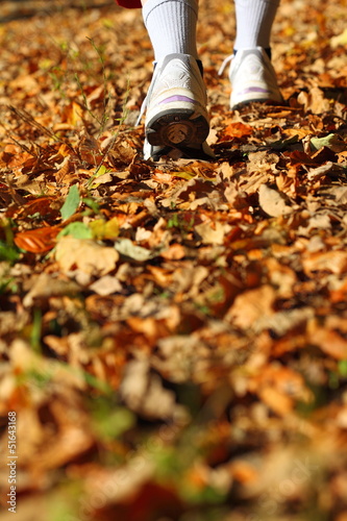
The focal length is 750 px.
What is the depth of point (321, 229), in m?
0.83
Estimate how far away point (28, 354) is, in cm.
70.7
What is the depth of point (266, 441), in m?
0.65
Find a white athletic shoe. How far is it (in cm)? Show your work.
Location: (176, 110)
Edges: (176, 156), (177, 54)
Size in pixels = √((177 − 176)² + (156 − 54)²) = 102 px
Physical size ≈ 13.1 cm
Depth = focal length × physical size ÷ size in pixels = 750 × 13.1 ÷ 102 = 96.3 cm
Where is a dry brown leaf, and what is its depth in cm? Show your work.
Location: (85, 256)
Edges: (55, 250), (116, 263)
Size in pixels = √((116 − 55)² + (263 − 250)²) = 62 px
Physical size ≈ 6.6 cm
Depth = focal length × physical size ÷ size in pixels = 750 × 6.6 ÷ 62 = 79.8 cm
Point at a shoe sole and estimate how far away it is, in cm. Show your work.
Location: (177, 128)
Edges: (146, 130), (208, 127)
Size in pixels = √((208 − 146)² + (130 − 127)²) = 62 px
Physical size ≈ 8.0 cm
Depth = focal length × physical size ÷ size in pixels = 750 × 8.0 ÷ 62 = 96.8 cm
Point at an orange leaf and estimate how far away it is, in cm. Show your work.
Location: (36, 239)
Edges: (15, 243), (57, 233)
Size in pixels = √((57 − 15)² + (243 − 233)²) = 43 px
Physical size ≈ 4.9 cm
Depth = focal length × physical size ÷ size in pixels = 750 × 4.9 ÷ 43 = 85.5 cm
